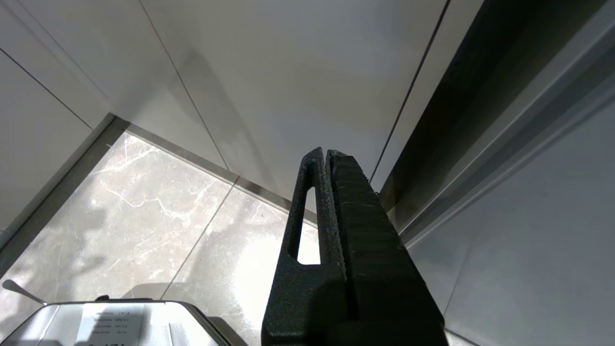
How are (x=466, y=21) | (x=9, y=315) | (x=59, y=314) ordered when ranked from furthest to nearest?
(x=9, y=315) → (x=59, y=314) → (x=466, y=21)

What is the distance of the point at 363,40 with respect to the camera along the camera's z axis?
291 millimetres

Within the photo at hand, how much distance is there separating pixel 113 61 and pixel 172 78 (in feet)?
0.45

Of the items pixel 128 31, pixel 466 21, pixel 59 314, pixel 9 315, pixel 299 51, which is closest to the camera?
pixel 466 21

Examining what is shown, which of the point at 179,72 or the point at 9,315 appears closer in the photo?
the point at 179,72

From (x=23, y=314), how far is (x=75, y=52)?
2.069ft

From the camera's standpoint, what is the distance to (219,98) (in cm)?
50.1

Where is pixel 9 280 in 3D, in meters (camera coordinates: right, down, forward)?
(-0.733, 0.265, 0.798)

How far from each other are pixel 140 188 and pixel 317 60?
2.418ft

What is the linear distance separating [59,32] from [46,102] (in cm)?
21.5

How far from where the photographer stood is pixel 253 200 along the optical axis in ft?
2.88

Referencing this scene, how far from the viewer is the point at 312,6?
281mm

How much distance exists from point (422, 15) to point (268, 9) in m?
0.14

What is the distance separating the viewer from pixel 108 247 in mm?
830

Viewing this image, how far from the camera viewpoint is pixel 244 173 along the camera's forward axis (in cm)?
75.5

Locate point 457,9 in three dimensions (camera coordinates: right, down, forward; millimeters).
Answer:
(103, -113, 232)

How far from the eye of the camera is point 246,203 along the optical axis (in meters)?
0.87

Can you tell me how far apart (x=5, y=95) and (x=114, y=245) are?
1.322 ft

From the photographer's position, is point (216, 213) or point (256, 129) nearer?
point (256, 129)

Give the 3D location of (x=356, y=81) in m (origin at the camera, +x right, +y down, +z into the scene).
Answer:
(0.048, -0.092, 0.338)

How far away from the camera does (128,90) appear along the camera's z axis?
648 millimetres

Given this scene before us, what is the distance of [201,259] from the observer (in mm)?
819

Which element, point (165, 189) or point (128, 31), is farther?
point (165, 189)
